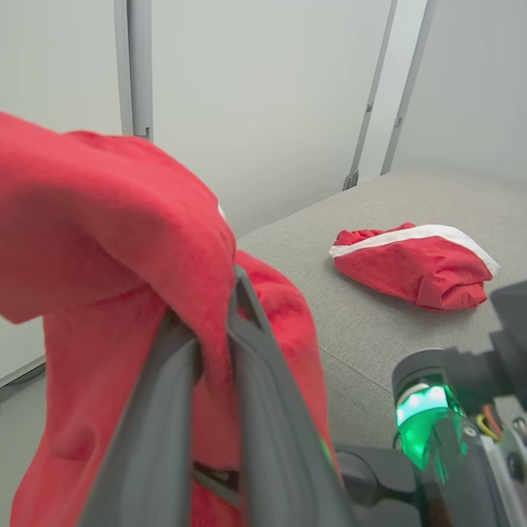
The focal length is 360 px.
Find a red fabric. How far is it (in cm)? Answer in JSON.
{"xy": [430, 271], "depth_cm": 41.3}
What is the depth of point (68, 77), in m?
0.578
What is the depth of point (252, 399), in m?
0.066
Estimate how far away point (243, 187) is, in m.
1.052
